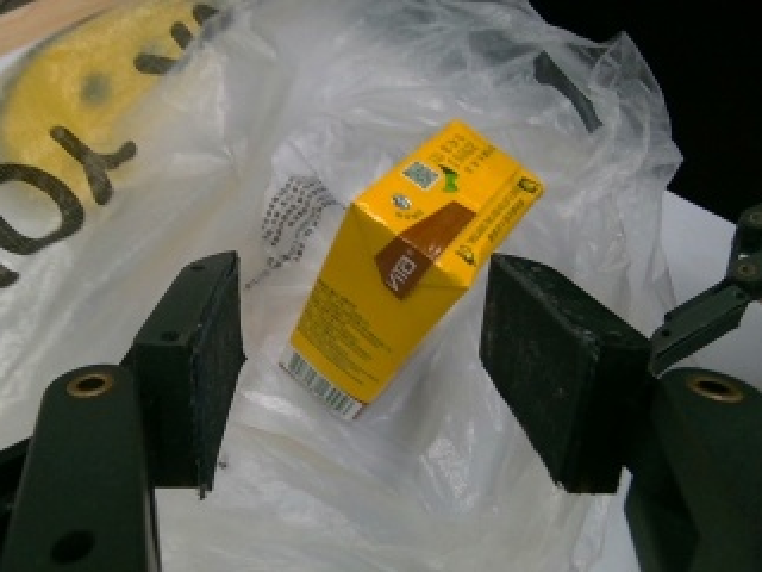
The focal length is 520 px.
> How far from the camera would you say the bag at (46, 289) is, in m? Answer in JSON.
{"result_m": 0.227}
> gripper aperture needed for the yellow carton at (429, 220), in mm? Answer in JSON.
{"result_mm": 38}
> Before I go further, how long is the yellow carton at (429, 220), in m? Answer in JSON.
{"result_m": 0.118}
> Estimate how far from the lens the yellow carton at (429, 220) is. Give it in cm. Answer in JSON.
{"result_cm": 14.6}
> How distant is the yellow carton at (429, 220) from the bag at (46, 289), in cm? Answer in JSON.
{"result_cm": 17.2}
